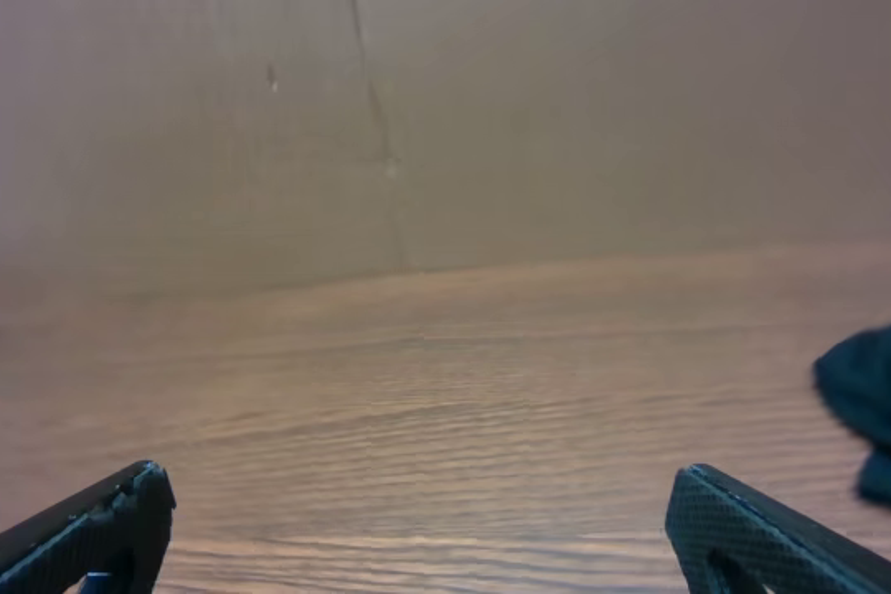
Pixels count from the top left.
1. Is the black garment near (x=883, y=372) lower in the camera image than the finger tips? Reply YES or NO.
NO
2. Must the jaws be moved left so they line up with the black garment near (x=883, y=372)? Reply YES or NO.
NO
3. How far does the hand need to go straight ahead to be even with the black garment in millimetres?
229 mm
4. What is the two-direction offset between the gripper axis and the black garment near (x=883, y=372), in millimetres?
right by 307 mm, then down by 122 mm
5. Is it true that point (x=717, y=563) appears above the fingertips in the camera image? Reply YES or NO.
NO
